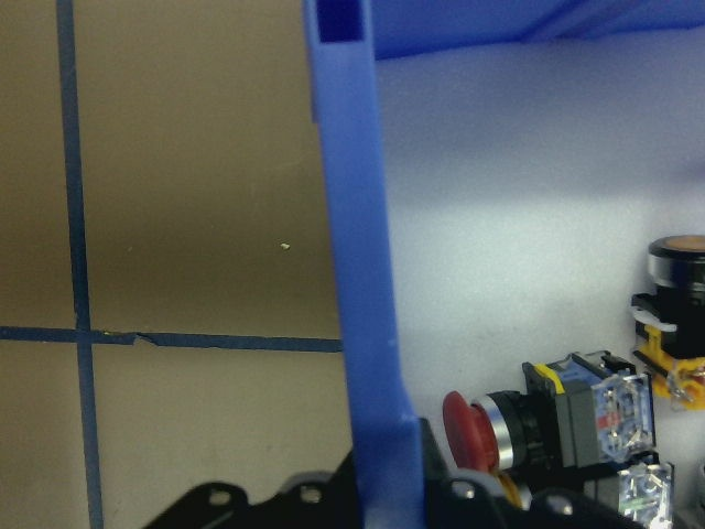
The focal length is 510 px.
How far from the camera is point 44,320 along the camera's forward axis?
35.4 cm

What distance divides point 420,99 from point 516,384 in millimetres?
185

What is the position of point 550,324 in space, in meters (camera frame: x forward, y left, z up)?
(0.317, -0.120, -0.038)

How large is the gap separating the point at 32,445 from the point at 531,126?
1.346 feet

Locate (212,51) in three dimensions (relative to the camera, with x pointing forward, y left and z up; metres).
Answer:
(0.323, 0.092, 0.135)

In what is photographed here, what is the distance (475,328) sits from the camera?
31.8 cm

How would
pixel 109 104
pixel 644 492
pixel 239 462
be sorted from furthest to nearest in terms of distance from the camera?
pixel 239 462
pixel 109 104
pixel 644 492

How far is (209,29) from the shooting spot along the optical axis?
0.32 meters

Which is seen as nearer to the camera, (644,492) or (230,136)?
(644,492)

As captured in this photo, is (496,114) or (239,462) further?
(239,462)

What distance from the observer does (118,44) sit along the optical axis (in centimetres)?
31.9

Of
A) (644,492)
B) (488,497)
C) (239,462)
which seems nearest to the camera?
(488,497)

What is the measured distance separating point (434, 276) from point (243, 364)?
156mm

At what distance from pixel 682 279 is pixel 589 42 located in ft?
0.46

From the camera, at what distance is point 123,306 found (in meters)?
0.35

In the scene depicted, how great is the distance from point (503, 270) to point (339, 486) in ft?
0.73

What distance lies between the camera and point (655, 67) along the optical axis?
0.958 feet

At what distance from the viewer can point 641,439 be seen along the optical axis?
265mm

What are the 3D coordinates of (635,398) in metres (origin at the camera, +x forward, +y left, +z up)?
(0.264, -0.144, -0.070)

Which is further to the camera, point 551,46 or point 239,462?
point 239,462

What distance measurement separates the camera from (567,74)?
29.2cm

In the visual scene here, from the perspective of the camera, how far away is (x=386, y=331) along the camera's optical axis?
0.364 feet

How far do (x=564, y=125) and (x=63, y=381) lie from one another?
1.237ft
